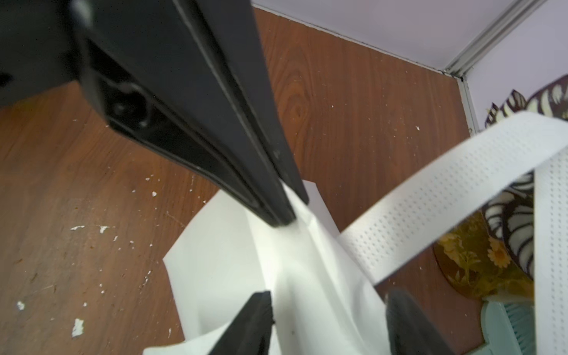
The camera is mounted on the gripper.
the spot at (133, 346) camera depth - 28.0 centimeters
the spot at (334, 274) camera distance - 9.7 centimeters
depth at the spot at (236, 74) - 8.2 centimeters
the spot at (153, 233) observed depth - 31.6 centimeters
